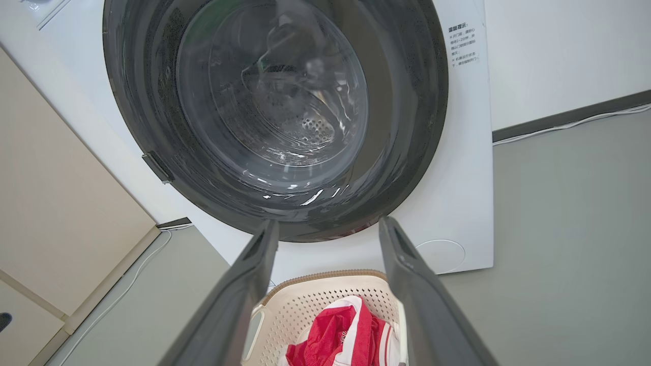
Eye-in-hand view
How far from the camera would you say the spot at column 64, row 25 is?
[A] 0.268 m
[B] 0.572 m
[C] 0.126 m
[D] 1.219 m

[A]

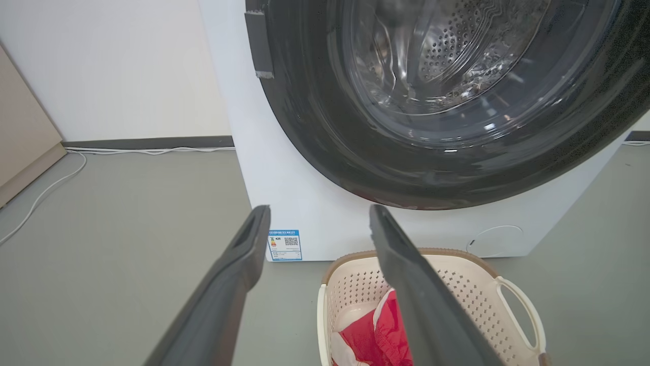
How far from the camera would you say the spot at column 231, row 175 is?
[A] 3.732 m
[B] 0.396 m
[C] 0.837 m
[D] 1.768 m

[C]

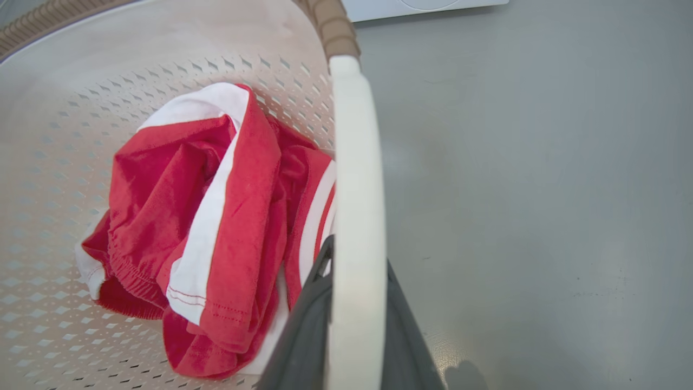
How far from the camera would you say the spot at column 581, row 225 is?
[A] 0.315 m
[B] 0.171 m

[A]

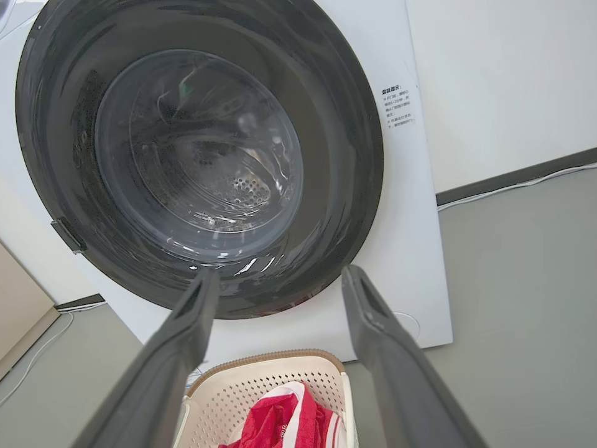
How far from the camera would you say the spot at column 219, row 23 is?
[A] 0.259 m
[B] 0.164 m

[A]

